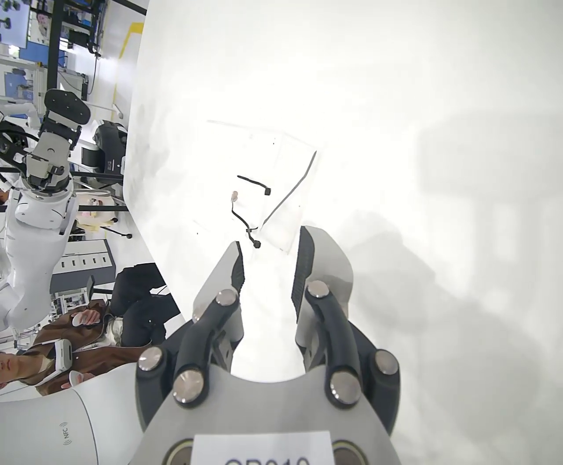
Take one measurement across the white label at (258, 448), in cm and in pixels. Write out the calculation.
True size ≈ 3.8 cm
Endpoints: (193, 448), (331, 448)
Apparent size = 331 − 193 = 138 px
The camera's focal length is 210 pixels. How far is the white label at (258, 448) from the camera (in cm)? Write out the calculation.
Depth = focal length × true size / apparent size = 210 × 3.8 / 138 = 5.8 cm
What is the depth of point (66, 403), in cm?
38.3
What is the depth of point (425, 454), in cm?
12.8
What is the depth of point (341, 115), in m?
0.15
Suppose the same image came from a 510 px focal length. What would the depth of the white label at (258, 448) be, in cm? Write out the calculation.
Depth = focal length × true size / apparent size = 510 × 3.8 / 138 = 14.0 cm
